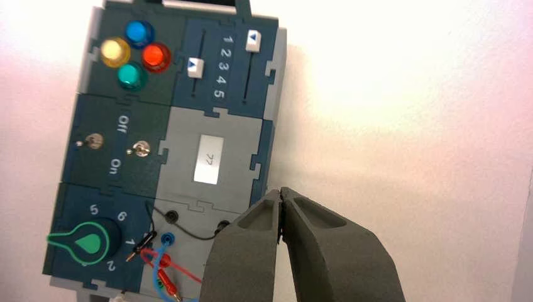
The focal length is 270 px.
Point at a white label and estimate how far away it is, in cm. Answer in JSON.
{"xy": [212, 143], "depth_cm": 27.8}
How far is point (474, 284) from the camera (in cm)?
32.9
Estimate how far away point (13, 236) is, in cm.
38.1
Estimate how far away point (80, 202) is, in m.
0.285
